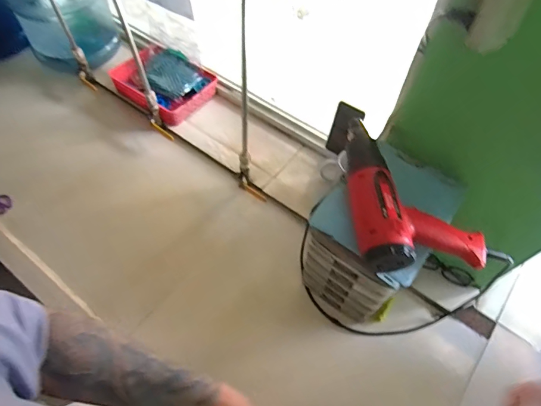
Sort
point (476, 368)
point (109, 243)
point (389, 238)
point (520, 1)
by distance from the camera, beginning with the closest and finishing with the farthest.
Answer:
point (520, 1) → point (389, 238) → point (476, 368) → point (109, 243)

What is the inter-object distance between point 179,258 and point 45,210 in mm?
342

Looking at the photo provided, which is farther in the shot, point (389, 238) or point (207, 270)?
point (207, 270)

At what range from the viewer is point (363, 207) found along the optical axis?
56.2cm

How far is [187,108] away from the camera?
1.049 meters

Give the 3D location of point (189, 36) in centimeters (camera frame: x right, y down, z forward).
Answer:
(-22.8, -46.4, 106.7)

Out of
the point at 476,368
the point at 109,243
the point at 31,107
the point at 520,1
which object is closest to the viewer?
the point at 520,1

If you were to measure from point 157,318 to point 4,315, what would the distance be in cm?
52.7

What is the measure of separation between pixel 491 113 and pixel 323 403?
590 mm

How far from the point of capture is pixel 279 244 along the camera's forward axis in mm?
895

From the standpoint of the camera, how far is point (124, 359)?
0.381m

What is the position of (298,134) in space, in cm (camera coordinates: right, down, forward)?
(7.4, -18.4, 104.3)

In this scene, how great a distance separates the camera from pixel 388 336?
795 millimetres

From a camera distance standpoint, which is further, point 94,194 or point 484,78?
point 94,194

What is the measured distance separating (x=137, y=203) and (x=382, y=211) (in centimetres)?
62.1

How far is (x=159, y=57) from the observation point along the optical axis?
111.2 cm

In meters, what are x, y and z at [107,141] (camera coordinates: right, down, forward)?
(-0.425, -0.160, 0.983)

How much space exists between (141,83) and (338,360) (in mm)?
908

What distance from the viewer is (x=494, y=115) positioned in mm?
590

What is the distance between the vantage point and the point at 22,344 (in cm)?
32.4

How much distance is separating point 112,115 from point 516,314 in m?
1.162

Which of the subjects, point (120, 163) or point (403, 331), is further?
point (120, 163)

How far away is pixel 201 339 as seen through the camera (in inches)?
31.39
